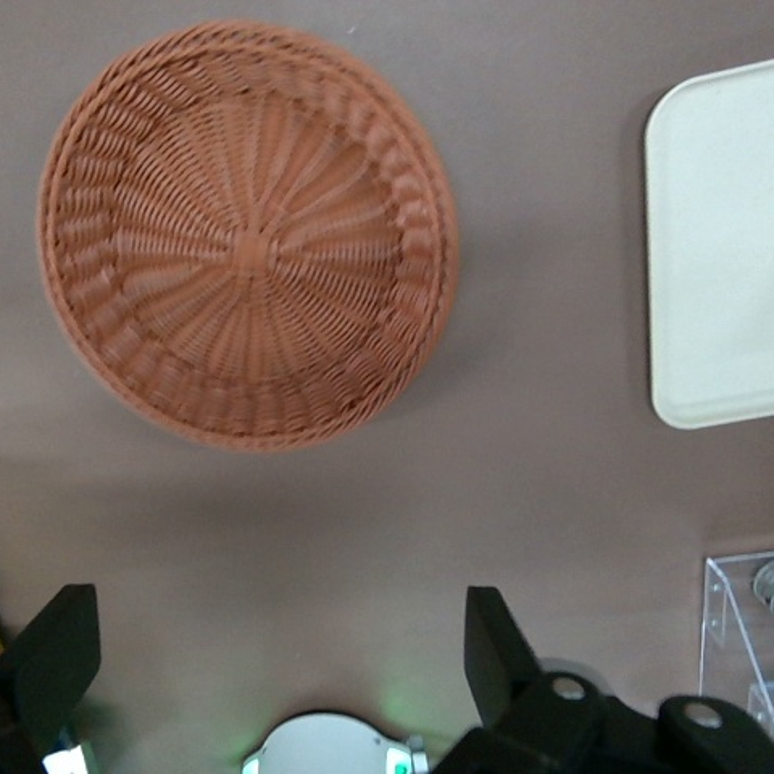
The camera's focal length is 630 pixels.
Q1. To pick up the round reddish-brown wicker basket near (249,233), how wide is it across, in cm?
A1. I'd estimate 28.8 cm.

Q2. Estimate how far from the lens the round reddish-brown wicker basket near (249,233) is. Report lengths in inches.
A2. Depth: 18.4 in.

